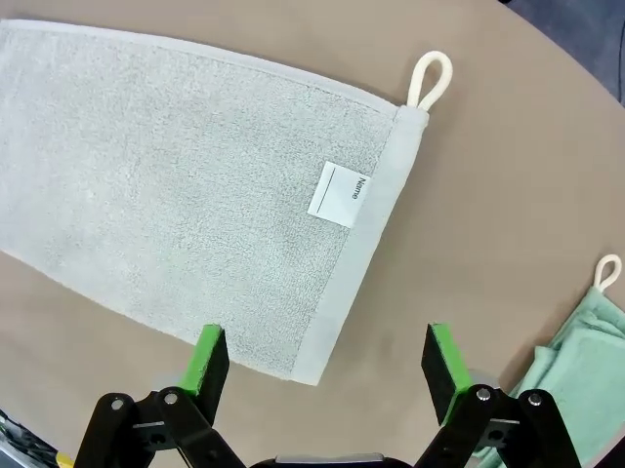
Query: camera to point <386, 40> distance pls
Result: 17.1 centimetres
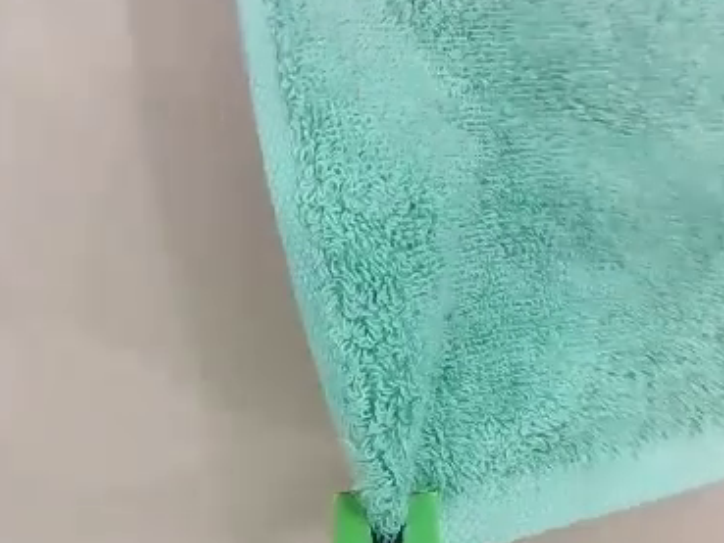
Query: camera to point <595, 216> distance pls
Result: 16.1 centimetres
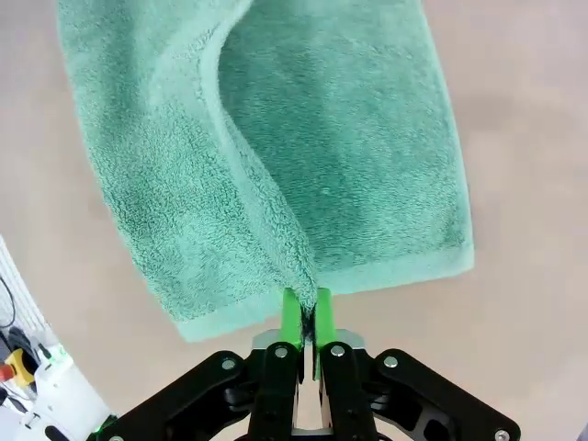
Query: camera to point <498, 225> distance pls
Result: 17.7 centimetres
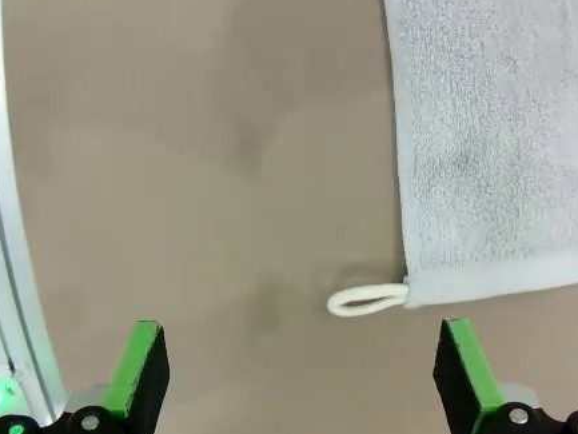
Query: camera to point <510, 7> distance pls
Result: 19.2 centimetres
